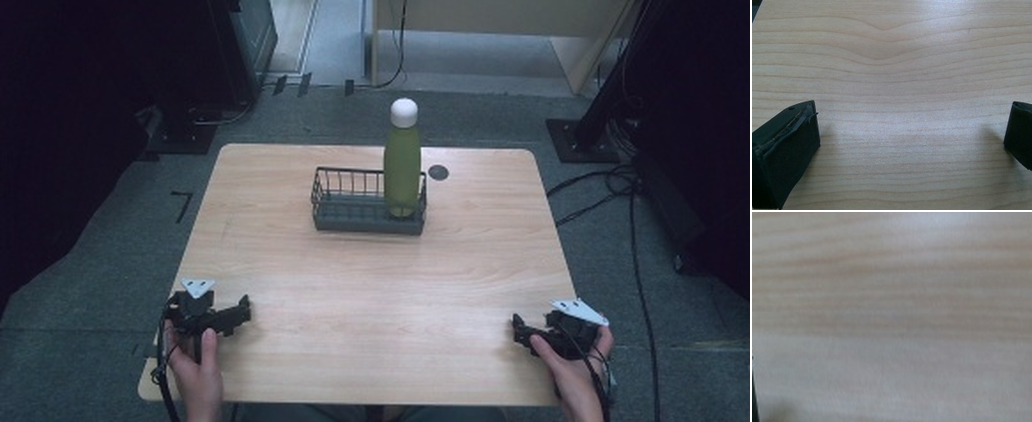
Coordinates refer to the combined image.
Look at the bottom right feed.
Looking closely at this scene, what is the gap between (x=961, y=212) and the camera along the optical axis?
0.14 meters

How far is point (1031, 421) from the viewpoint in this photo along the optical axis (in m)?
0.10

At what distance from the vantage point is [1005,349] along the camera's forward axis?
0.11 meters

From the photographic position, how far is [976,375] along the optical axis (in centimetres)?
10.4

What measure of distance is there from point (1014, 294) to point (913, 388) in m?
0.05

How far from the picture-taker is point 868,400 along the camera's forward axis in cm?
9.9

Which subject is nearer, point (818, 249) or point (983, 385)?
point (983, 385)

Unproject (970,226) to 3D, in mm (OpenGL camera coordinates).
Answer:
(33, 38, -139)

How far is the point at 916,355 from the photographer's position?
107 mm

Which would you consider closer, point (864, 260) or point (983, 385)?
point (983, 385)

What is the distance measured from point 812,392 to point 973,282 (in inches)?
2.77

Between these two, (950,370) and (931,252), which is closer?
(950,370)

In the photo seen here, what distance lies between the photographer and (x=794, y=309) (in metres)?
0.12

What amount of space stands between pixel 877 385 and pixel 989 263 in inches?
2.58

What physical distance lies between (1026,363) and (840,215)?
96mm

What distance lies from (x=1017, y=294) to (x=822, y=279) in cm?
7.3

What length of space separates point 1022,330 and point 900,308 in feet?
0.14

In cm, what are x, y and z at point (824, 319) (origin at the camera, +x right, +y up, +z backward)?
(-2.4, -0.1, -11.5)

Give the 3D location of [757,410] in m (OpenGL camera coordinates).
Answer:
(-0.039, -0.027, -0.090)

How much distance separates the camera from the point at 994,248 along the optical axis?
0.13 m

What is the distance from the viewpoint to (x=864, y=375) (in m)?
0.10
